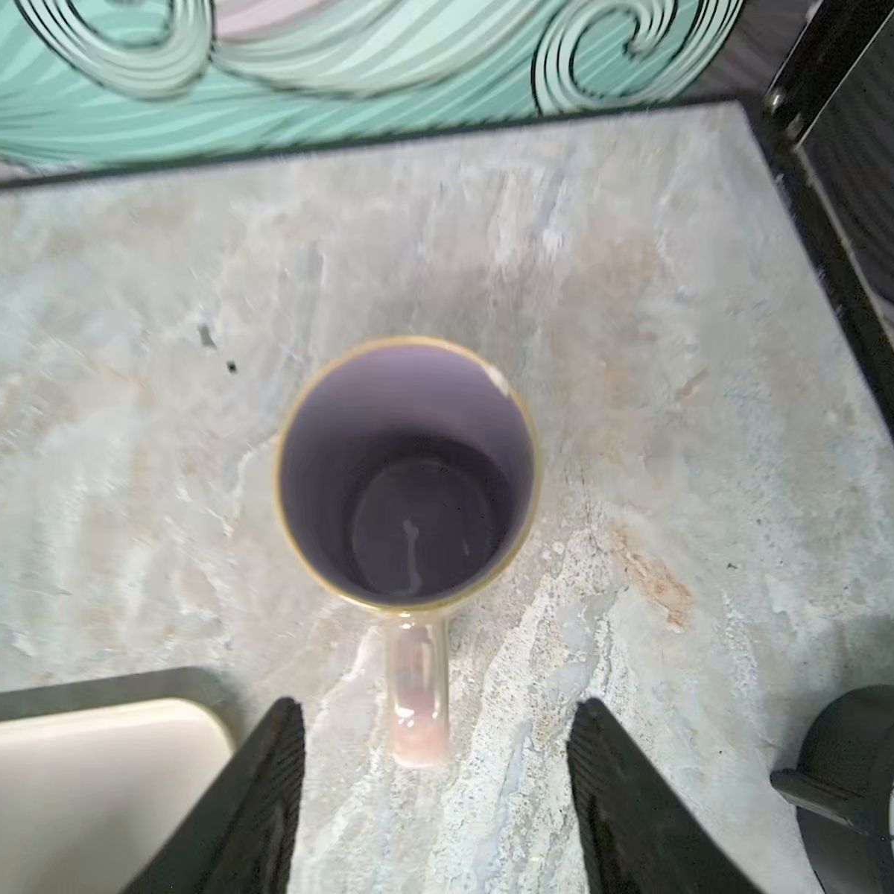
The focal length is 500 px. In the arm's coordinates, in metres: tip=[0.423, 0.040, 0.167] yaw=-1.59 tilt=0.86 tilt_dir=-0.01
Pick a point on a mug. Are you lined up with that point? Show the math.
Mug: at (410, 401)
Going straight down, the gripper lands at: (431, 702)
Gap right in the picture ≈ -0.008 m
Gap up in the picture ≈ 0.104 m
Picture right, in the arm's axes = (cos(yaw), sin(yaw)) = (cos(-1.59), sin(-1.59)) = (-0.019, -1.000)
Picture up, in the arm's axes = (-sin(yaw), cos(yaw)) = (1.000, -0.019)
Move = gap right × picture right + gap up × picture up = -0.008 × (-0.019, -1.000) + 0.104 × (1.000, -0.019) = (0.104, 0.006) m
Target = tip + move = (0.423, 0.040) + (0.104, 0.006) = (0.527, 0.046) m
Length of the move = √(0.104² + 0.006²) = 0.104 m
Lined up (within 0.02 m)? 0.104 ≥ 0.02, so no
